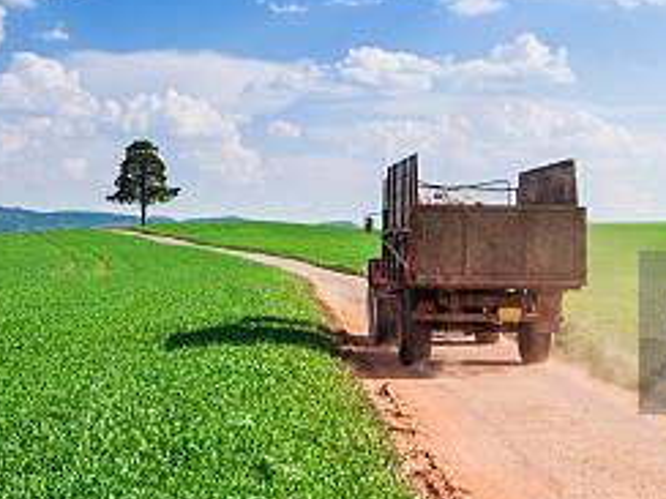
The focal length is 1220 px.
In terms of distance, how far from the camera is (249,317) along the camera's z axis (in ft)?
94.5

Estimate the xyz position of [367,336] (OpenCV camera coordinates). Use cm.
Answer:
(84, 205, 2929)

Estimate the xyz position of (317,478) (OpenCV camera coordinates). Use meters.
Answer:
(-0.12, 2.14, 11.80)

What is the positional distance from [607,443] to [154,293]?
2397 cm

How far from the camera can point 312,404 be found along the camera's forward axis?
1643 cm

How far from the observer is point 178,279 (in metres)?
45.3

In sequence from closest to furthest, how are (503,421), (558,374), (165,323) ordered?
(503,421), (558,374), (165,323)

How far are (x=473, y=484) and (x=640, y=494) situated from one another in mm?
1818

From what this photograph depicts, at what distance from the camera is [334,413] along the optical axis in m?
16.1

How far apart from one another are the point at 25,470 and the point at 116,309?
2020 centimetres

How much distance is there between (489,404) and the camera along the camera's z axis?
1862 cm

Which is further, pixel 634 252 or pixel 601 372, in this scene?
pixel 634 252

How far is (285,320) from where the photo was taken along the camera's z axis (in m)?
28.9

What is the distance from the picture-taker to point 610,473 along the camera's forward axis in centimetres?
1357

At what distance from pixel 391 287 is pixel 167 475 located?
12.7 metres

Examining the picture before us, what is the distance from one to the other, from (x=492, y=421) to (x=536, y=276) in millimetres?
5307

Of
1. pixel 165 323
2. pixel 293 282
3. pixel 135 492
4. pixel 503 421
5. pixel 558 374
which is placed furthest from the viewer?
pixel 293 282

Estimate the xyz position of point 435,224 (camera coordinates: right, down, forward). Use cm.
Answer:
(184, -43, 2197)

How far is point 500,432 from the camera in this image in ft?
53.6

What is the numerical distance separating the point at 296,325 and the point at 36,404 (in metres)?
12.2

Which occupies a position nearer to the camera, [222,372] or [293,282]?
[222,372]

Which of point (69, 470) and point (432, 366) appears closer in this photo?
point (69, 470)

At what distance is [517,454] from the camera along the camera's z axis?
14875 mm
